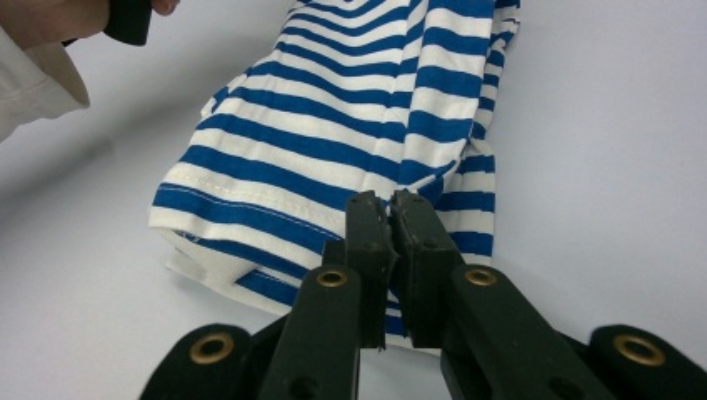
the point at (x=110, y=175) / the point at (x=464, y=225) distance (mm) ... 216
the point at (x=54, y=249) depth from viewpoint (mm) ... 199
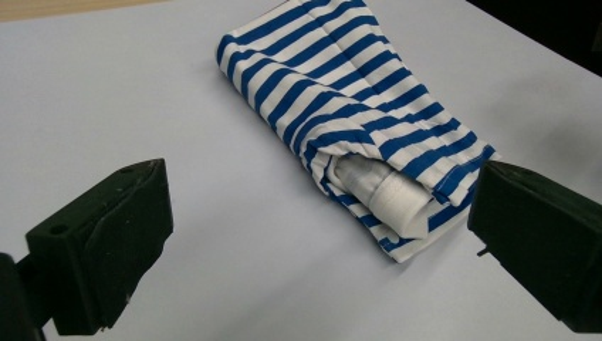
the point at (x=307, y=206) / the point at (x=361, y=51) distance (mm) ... 137
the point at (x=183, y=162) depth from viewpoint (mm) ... 206
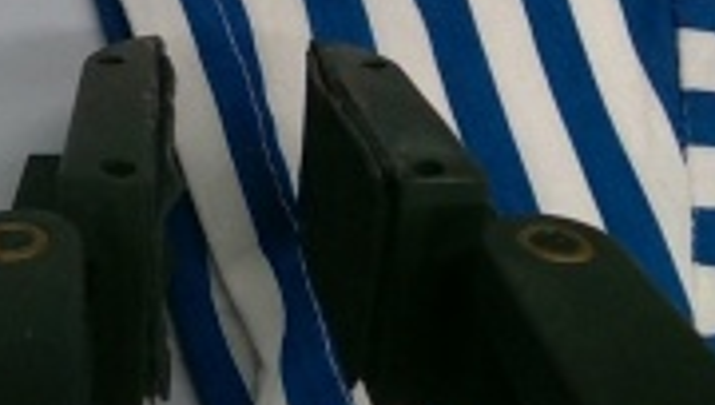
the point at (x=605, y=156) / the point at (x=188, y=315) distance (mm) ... 71
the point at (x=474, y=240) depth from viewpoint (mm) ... 77
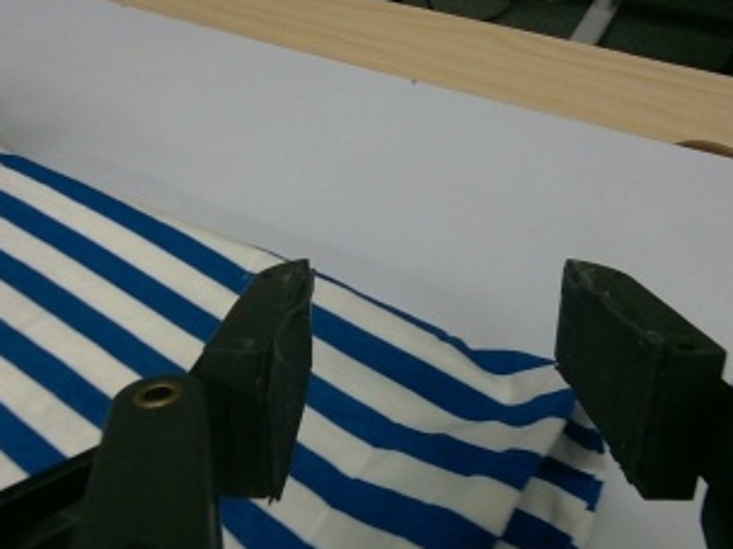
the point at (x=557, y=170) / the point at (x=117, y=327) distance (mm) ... 180
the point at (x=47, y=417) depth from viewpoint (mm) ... 167
